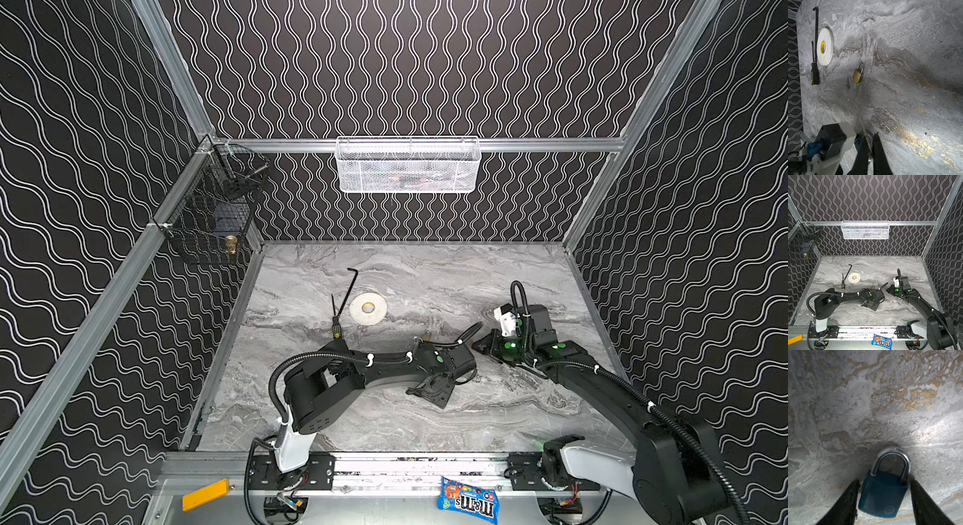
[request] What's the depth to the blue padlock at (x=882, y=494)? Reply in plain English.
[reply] 8.2 cm from the camera.
